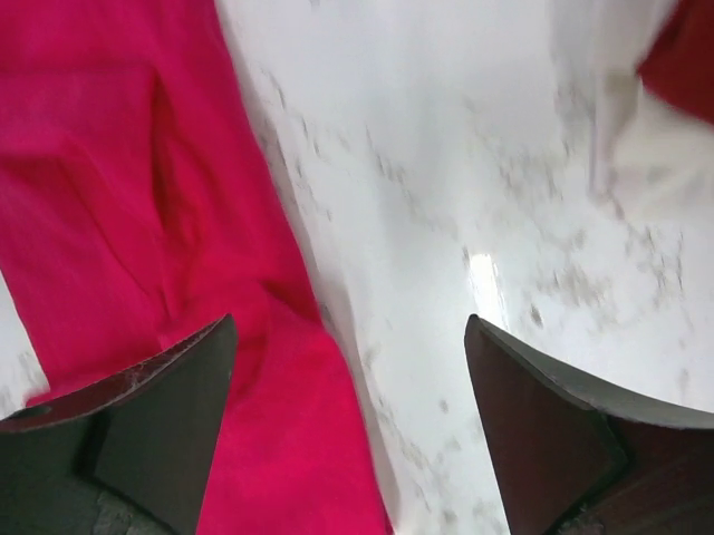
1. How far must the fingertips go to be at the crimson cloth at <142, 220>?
16.5 centimetres
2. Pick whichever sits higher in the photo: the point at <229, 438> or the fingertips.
the fingertips
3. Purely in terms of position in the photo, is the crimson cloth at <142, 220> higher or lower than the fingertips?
higher
